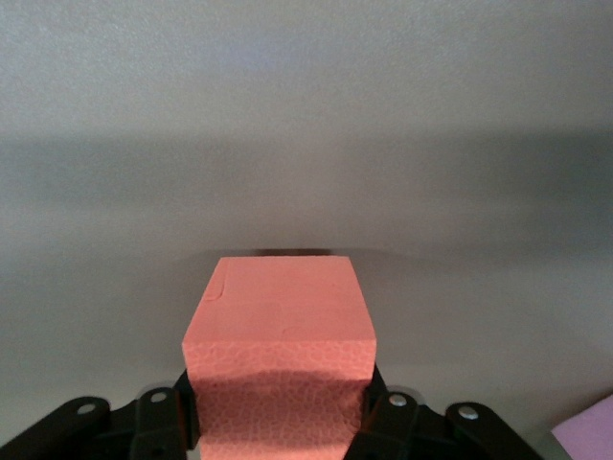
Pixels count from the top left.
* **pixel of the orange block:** (278,316)
